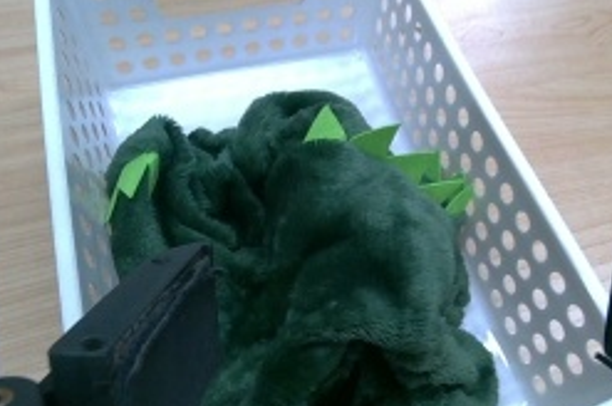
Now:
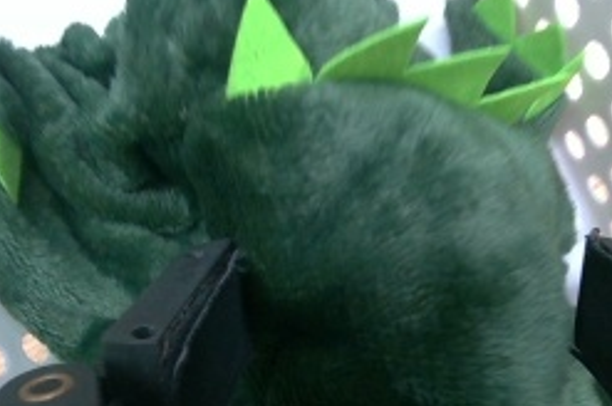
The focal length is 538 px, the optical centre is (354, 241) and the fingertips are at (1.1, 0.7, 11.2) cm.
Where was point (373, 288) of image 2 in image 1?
[364, 213]
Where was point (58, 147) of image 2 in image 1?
[181, 176]
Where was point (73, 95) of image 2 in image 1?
[196, 155]
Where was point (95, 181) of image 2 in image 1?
[191, 203]
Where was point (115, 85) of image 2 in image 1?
[221, 155]
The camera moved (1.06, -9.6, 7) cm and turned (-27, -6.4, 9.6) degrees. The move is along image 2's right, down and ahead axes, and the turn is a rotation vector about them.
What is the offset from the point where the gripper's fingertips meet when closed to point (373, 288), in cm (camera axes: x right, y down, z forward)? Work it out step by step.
Same point in image 1: (364, 213)
Lens distortion: small
With the camera's turn undone = (364, 213) rotated by (27, 6.4, -9.6) degrees = (402, -77)
Disparity in y = -77 - 288 = -365 px
Pixels from centre = -77 - 241 = -318 px
Depth = (focal length * move down - pixels from centre * move ahead) / disparity = (538 * (-9.6) - (-318) * 7) / (-365) = (-5164.8 - (-2226)) / (-365) = -2938.8 / (-365) = 8.1 cm
Right of the camera = (x - centre x) * depth / focal length = (373 - 354) * 8.1 / 538 = 0.3 cm
Down from the camera = (y - centre y) * depth / focal length = (288 - 241) * 8.1 / 538 = 0.7 cm
From the fingertips = (right, down, depth) - fingertips = (0.3, 0.7, 8.1) - (1.1, 0.7, 11.2) = (-0.8, 0.0, -3.1) cm
Would the fingertips close on that exact spot? maybe
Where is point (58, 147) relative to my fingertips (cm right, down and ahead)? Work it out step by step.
Same point in image 1: (181, 176)
Lens distortion: small
With the camera's turn undone = (181, 176) rotated by (27, 6.4, -9.6) degrees = (189, -79)
Disparity in y = -79 - 147 = -226 px
Pixels from centre = -79 - 241 = -320 px
Depth = (focal length * move down - pixels from centre * move ahead) / disparity = (538 * (-9.6) - (-320) * 7) / (-226) = (-5164.8 - (-2240)) / (-226) = -2924.8 / (-226) = 12.9 cm
Right of the camera = (x - centre x) * depth / focal length = (58 - 354) * 12.9 / 538 = -7.1 cm
Down from the camera = (y - centre y) * depth / focal length = (147 - 241) * 12.9 / 538 = -2.3 cm
From the fingertips = (right, down, depth) - fingertips = (-7.1, -2.3, 12.9) - (1.1, 0.7, 11.2) = (-8.2, -3.0, 1.7) cm
Would the fingertips close on that exact spot? no
